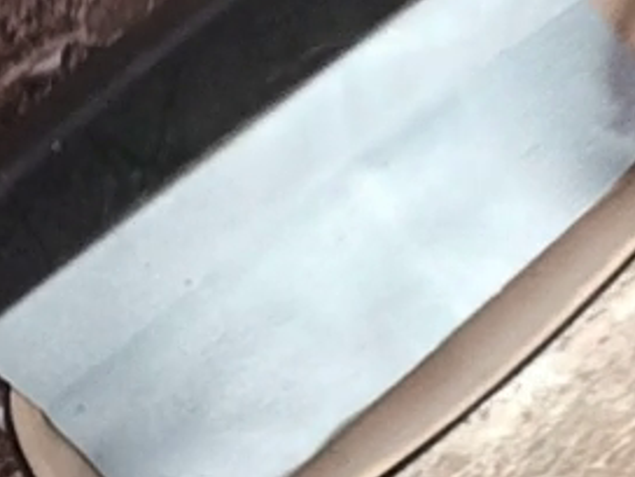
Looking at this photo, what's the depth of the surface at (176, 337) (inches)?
about 5.3 in
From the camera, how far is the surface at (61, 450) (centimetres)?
about 13.1 cm
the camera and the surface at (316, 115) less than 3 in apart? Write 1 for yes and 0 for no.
0
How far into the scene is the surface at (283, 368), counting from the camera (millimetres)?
about 141 mm
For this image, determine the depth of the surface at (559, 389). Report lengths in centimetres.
about 17.1 cm
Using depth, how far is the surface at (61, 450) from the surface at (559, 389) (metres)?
about 0.105 m
